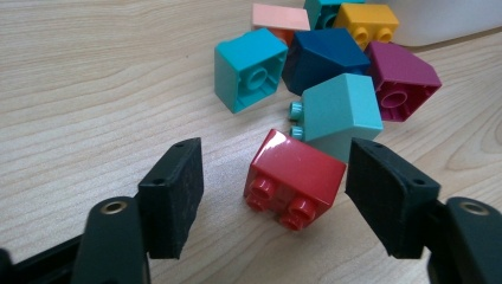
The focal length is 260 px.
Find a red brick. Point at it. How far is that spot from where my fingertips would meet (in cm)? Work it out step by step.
Where the fingertips would meet: pixel (273, 159), depth ~ 11.4 cm
Red brick: pixel (295, 178), depth ~ 9.0 cm
Forward = object depth - fingertip depth = 9.0 - 11.4 = -2.4 cm
Right of the fingertips ~ 0.6 cm
Down from the fingertips ~ 0.5 cm
Distance = sqrt(forward**2 + right**2 + down**2) = sqrt((-2.4)**2 + 0.6**2 + 0.5**2) = 2.5 cm
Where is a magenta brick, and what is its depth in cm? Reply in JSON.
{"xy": [403, 81], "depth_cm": 12.4}
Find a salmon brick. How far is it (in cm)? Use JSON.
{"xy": [278, 17], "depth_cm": 13.9}
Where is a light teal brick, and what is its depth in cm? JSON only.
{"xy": [340, 109], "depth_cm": 11.4}
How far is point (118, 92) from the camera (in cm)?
13.9
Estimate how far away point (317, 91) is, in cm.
12.7
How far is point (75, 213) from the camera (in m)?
0.105
